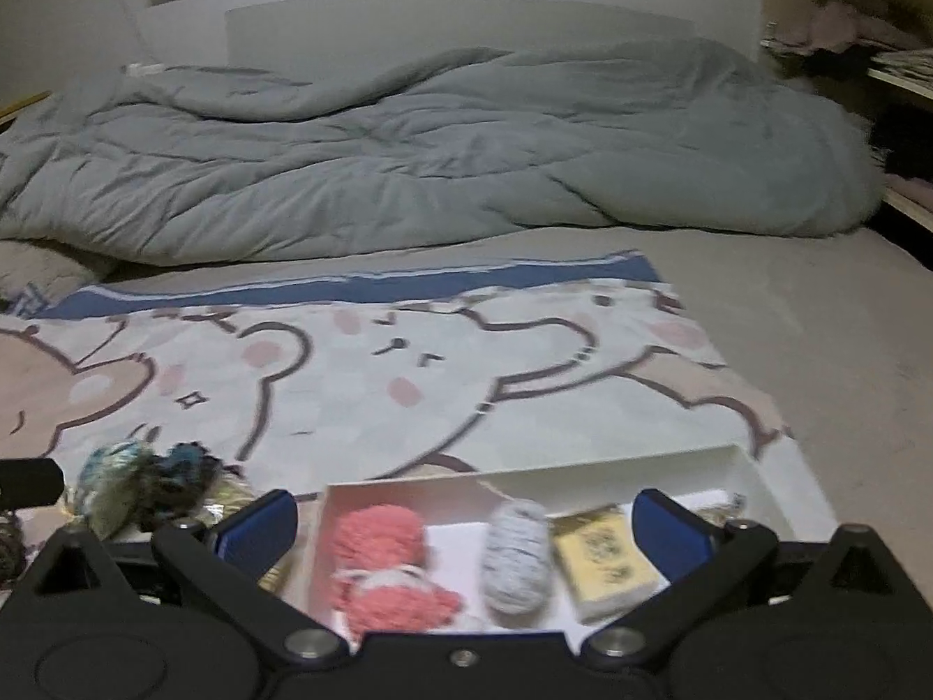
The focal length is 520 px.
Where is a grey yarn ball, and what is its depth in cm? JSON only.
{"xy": [517, 555], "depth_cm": 30.5}
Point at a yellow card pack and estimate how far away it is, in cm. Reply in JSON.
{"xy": [604, 562], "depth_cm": 31.2}
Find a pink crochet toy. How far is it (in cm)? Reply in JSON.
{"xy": [381, 555], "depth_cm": 30.9}
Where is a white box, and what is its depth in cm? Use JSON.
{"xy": [747, 472], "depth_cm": 35.3}
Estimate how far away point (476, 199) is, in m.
0.777
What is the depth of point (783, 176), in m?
0.815
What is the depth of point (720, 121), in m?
0.893
